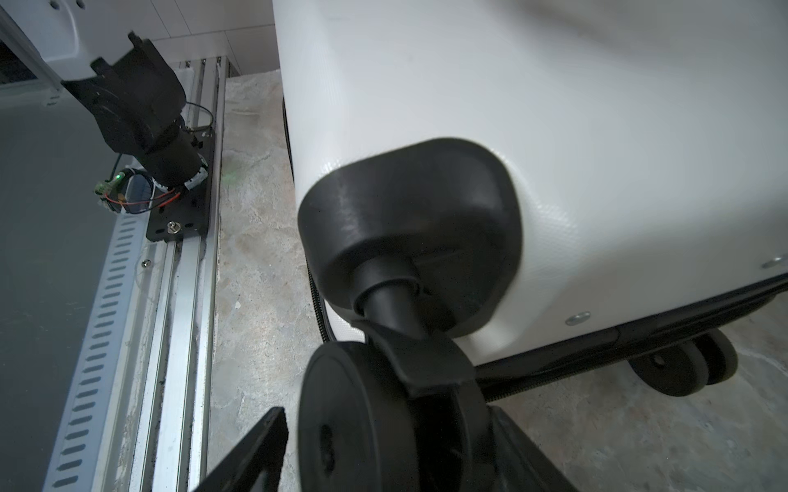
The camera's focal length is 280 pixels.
The approach depth from the fingertips to the black caster wheel @ (674,370) is about one hundred twelve millimetres.
To be in line with the black caster wheel @ (674,370), the fingertips should slide two hundred forty-nine millimetres right.
